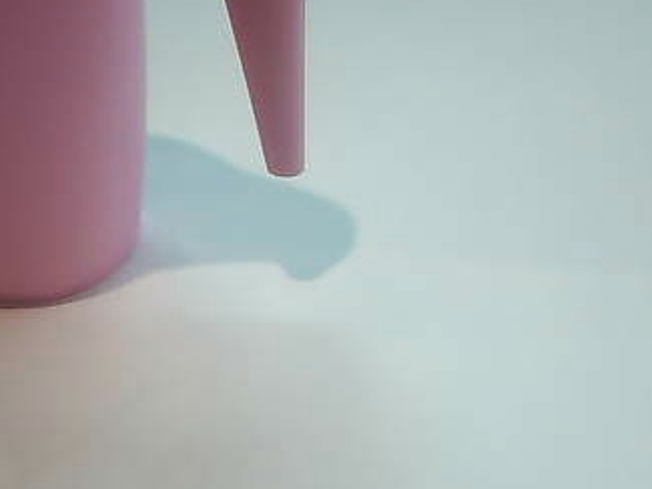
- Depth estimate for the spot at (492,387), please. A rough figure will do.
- 11 in
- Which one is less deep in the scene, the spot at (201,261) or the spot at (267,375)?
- The spot at (267,375)
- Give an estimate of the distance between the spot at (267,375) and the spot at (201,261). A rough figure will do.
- 3 in
